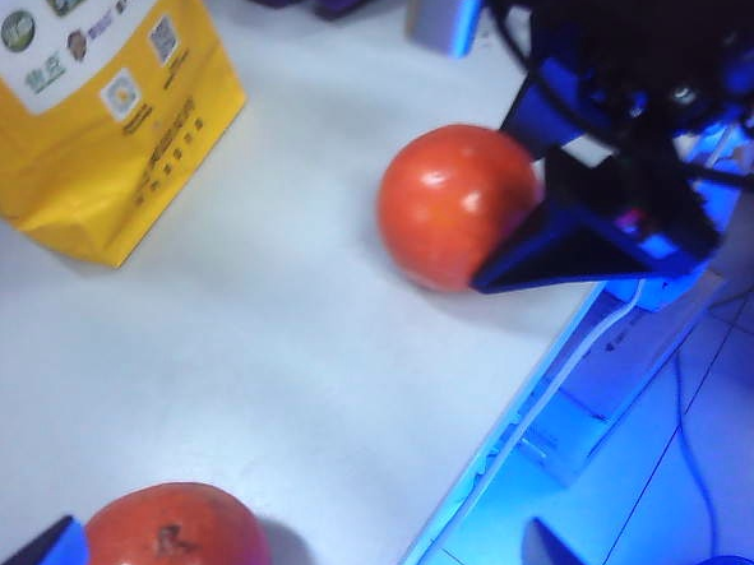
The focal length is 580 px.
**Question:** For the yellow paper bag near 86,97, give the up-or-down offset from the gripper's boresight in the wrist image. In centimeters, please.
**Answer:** Up: 2.8 cm

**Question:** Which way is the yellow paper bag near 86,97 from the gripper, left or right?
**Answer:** Left

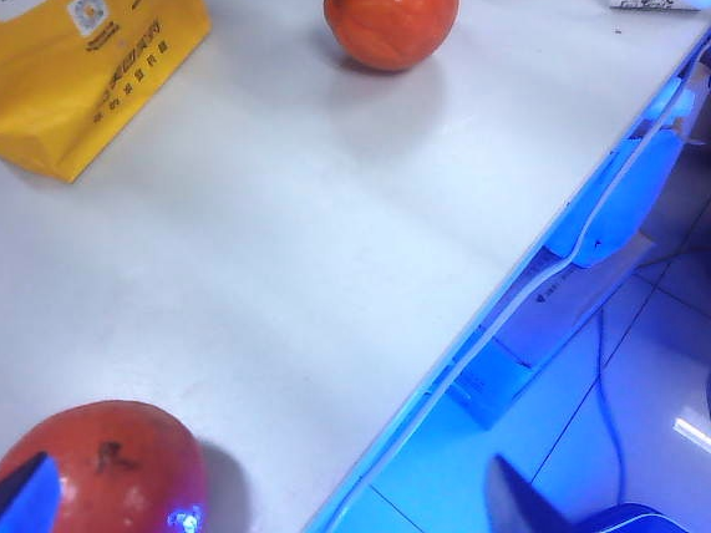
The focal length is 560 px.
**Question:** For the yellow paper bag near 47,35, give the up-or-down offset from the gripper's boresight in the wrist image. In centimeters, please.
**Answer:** Up: 3.2 cm

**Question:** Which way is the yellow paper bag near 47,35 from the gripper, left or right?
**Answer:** Left

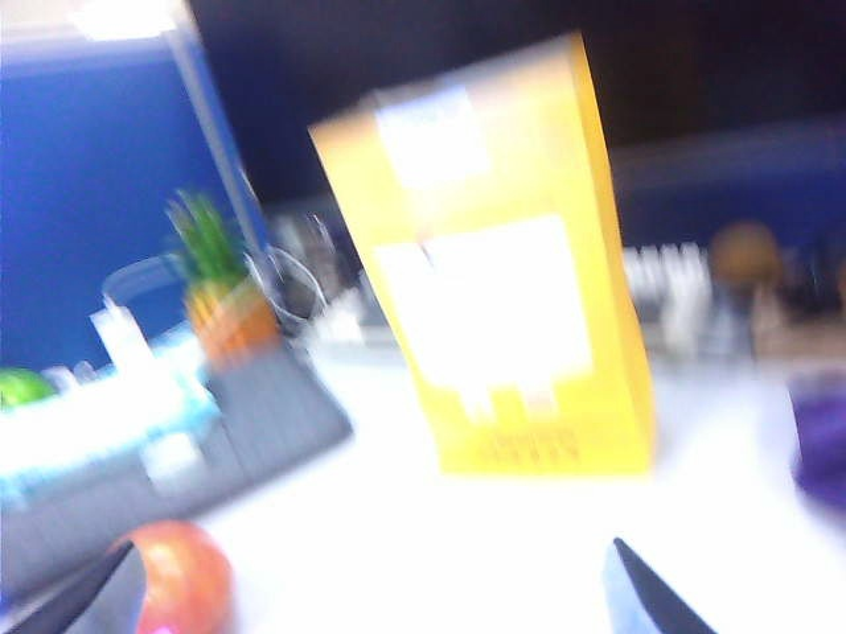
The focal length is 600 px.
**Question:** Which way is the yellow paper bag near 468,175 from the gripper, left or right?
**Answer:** Right

